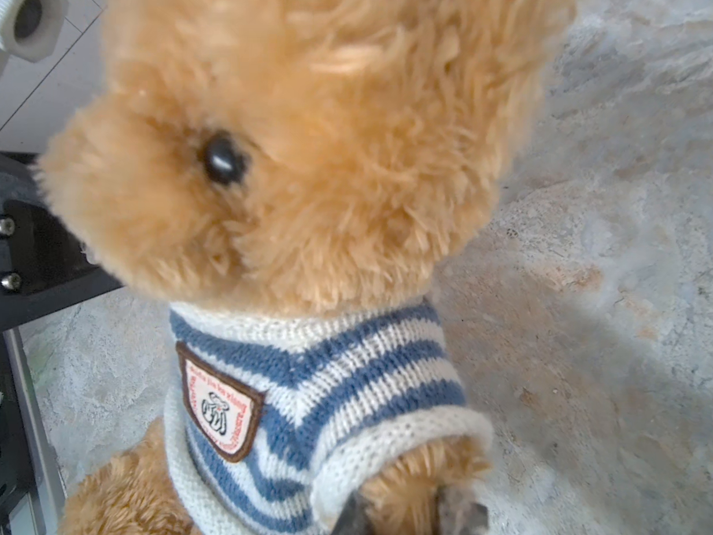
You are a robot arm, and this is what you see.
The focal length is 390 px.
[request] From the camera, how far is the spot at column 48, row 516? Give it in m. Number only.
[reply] 0.298
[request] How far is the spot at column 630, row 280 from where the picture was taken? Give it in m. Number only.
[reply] 0.173
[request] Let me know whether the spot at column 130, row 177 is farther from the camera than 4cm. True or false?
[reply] True
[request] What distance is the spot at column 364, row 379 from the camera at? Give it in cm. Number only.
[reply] 8.8
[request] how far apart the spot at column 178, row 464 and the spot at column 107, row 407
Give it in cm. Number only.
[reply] 21.7
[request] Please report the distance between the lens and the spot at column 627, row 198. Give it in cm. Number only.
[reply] 18.8
